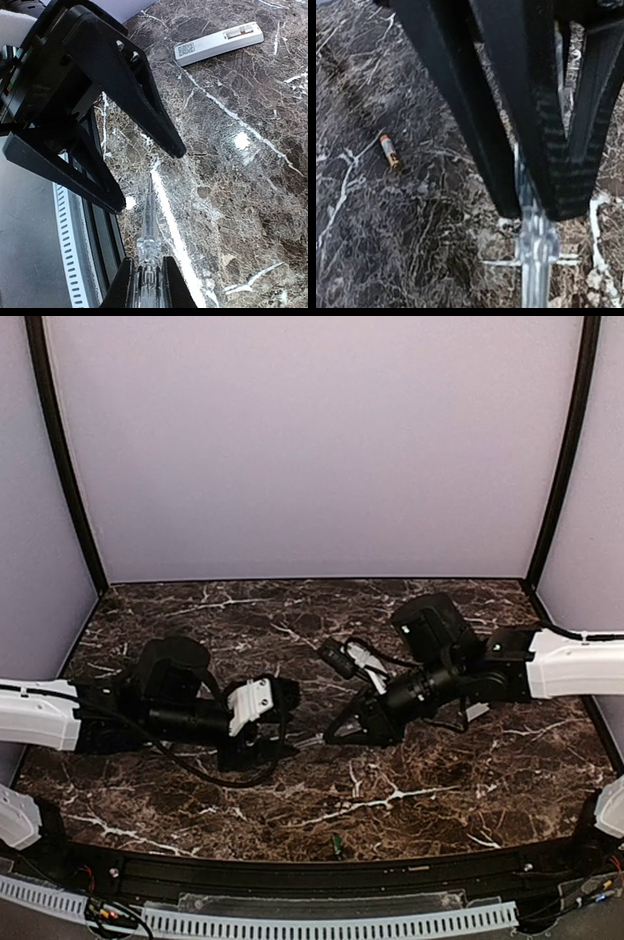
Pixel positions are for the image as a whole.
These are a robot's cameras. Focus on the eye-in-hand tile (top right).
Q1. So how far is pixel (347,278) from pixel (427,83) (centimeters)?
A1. The vector from pixel (347,278) to pixel (427,83) has a length of 22.6 cm.

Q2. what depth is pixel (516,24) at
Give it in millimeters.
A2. The range from the camera to pixel (516,24) is 77 mm.

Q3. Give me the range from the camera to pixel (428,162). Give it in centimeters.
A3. Pixel (428,162) appears at a camera distance of 34.1 cm.

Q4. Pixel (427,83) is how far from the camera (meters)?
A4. Relative to the camera, pixel (427,83) sits at a depth of 0.411 m.

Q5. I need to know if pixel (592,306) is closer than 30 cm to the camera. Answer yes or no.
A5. yes

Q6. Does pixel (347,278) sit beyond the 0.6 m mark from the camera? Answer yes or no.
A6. no

